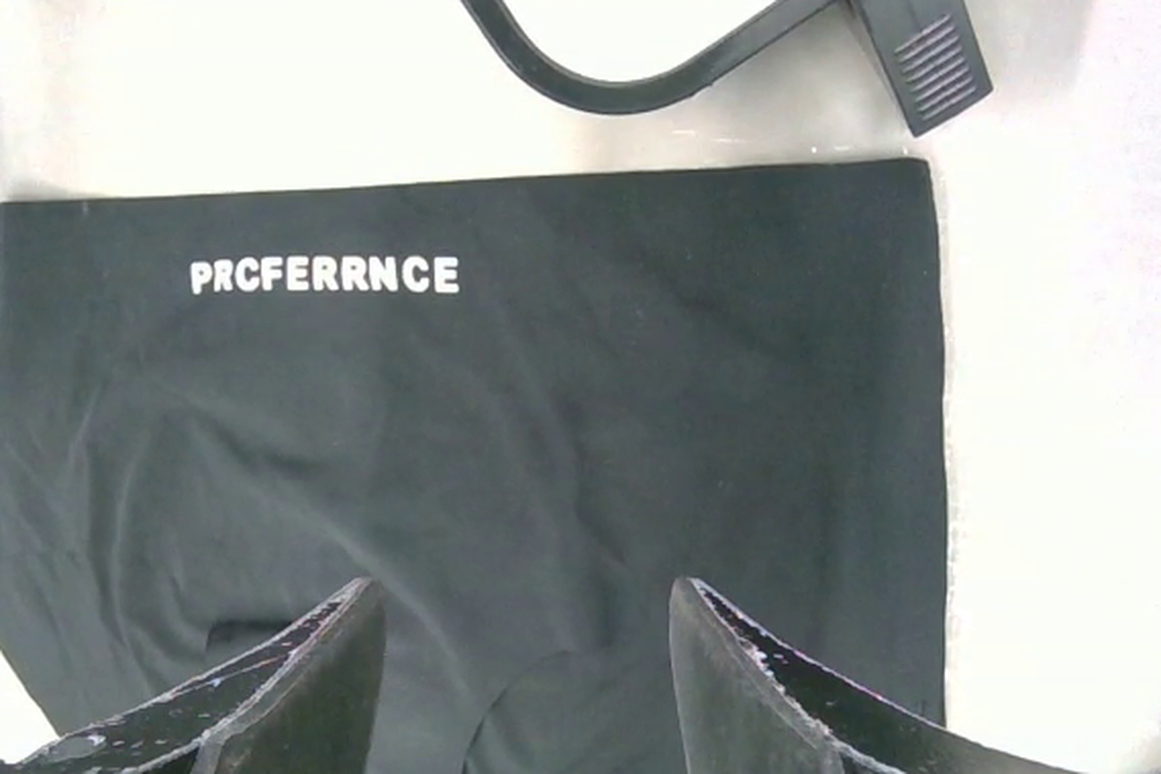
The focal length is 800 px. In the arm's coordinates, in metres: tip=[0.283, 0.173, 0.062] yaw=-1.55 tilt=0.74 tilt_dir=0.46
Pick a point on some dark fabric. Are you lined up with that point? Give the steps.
Dark fabric: pixel (676, 372)
Spot straight below the gripper: (600, 531)
Error right in the picture ≈ 0.017 m
Error up in the picture ≈ 0.039 m
Picture right, in the arm's axes = (cos(yaw), sin(yaw)) = (cos(-1.55), sin(-1.55)) = (0.021, -1.000)
Picture up, in the arm's axes = (-sin(yaw), cos(yaw)) = (1.000, 0.021)
Move = error right · picture right + error up · picture up = 0.017 · (0.021, -1.000) + 0.039 · (1.000, 0.021) = (0.039, -0.016) m
New position = tip + move = (0.283, 0.173) + (0.039, -0.016) = (0.322, 0.157) m
Distance to move = √(0.039² + (-0.016)²) = 0.042 m
Lined up (within 0.02 m)? 0.042 ≥ 0.02, so no
